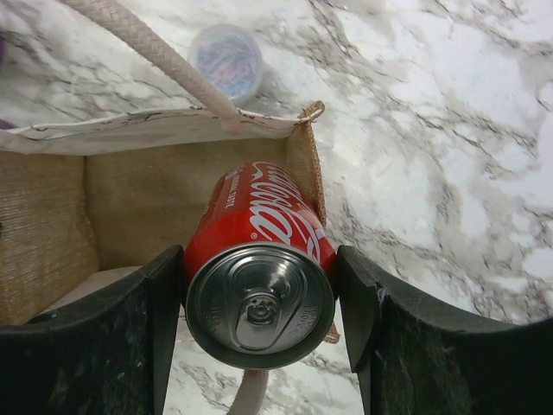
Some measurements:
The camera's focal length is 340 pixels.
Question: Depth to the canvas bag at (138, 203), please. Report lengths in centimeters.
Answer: 33.4

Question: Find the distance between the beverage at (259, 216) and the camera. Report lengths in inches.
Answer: 5.0

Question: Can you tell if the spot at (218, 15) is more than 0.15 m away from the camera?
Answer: Yes

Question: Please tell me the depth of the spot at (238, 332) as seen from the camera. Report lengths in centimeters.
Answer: 12.4

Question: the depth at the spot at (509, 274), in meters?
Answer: 0.361

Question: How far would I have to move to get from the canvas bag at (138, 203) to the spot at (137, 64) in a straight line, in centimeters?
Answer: 13.1

